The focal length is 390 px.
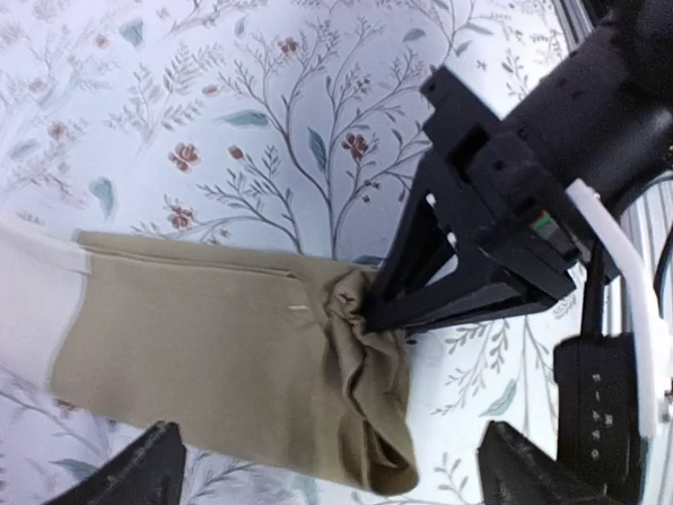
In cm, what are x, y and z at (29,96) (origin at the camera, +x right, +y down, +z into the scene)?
(-20.8, -10.6, 18.9)

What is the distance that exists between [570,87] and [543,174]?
0.151 feet

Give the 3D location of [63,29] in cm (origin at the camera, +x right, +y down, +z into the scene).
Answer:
(-20.8, -17.0, 20.9)

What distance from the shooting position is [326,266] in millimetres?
185

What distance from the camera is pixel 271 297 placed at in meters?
0.18

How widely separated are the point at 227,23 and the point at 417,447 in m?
0.28

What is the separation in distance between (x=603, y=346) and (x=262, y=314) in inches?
5.50

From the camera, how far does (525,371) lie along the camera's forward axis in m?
0.19

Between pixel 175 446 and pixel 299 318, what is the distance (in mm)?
93

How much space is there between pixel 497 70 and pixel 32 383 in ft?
1.19

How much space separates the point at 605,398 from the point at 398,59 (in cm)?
23.6

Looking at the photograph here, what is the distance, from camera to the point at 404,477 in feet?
0.49

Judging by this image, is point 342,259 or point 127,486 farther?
point 342,259

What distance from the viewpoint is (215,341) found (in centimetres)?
16.9

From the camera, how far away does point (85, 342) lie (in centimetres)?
15.8

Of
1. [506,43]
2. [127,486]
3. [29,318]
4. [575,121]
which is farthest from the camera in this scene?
[506,43]

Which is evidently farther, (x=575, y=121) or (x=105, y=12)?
(x=105, y=12)

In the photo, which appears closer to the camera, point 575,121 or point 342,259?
point 575,121

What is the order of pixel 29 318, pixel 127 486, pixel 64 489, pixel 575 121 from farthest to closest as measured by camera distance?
pixel 29 318
pixel 64 489
pixel 575 121
pixel 127 486

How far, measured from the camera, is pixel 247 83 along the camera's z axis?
21.4cm

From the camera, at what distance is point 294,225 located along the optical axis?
19.3 centimetres

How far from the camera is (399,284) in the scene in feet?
0.55

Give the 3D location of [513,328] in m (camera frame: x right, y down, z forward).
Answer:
(0.098, 0.042, 0.195)
